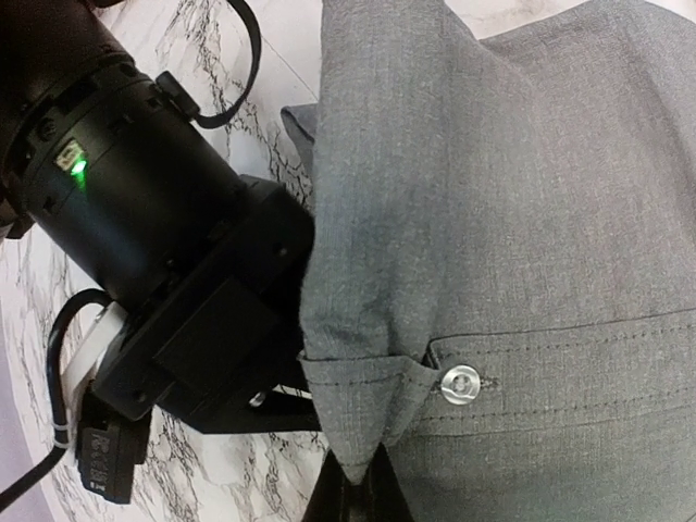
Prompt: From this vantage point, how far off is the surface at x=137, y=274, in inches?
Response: 3.3 inches

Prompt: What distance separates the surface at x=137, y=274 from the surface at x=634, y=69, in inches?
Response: 7.8 inches

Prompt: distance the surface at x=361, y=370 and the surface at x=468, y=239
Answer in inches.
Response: 2.2 inches

